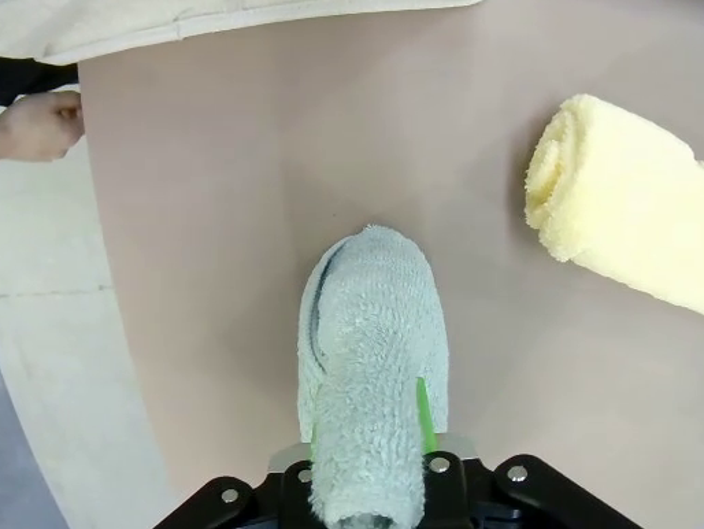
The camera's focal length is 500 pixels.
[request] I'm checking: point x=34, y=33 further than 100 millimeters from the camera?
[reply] Yes
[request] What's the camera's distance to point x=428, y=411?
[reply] Close to 125 millimeters.
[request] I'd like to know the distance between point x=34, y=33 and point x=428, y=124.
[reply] Looks like 207 millimeters.
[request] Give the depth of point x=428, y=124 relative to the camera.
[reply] Its depth is about 264 millimeters.
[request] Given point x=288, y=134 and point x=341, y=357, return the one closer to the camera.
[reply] Point x=341, y=357 is closer.
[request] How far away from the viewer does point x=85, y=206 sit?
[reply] Roughly 1163 millimeters from the viewpoint.
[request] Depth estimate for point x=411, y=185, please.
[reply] Point x=411, y=185 sits about 275 millimeters away.
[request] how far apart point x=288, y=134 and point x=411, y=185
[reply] Around 74 millimeters.
